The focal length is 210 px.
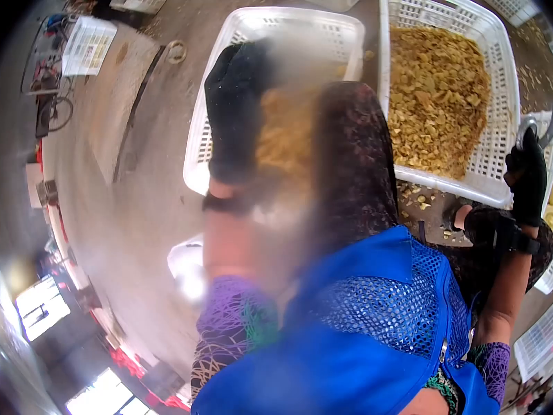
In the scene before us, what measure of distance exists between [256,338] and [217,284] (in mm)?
92

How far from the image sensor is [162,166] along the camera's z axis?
1009 mm

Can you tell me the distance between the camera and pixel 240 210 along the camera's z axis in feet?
0.891

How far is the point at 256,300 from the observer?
0.241 m

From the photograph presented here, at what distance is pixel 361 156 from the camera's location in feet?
0.889

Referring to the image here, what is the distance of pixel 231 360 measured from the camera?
16.1 cm

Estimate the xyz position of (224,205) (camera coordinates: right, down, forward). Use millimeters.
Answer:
(-66, -3, 267)

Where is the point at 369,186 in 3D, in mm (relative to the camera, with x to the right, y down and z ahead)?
(133, -31, 285)

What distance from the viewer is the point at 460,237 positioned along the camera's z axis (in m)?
0.535

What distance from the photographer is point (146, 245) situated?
1.254 meters

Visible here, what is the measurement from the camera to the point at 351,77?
0.344 metres

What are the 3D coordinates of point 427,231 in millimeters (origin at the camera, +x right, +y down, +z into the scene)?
(509, 79, 582)

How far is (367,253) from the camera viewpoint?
10.72 inches
